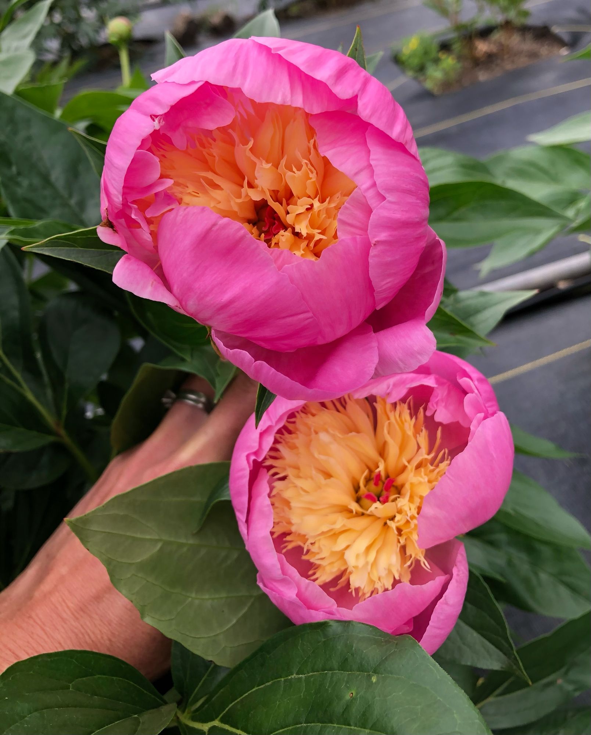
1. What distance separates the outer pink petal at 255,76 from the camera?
23.2 centimeters
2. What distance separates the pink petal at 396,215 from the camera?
23.6 centimeters
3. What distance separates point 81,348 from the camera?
42.0 centimeters
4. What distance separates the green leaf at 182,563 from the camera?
31.2 centimeters
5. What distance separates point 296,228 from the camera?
25.2 centimeters
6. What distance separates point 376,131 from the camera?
23.8 centimeters
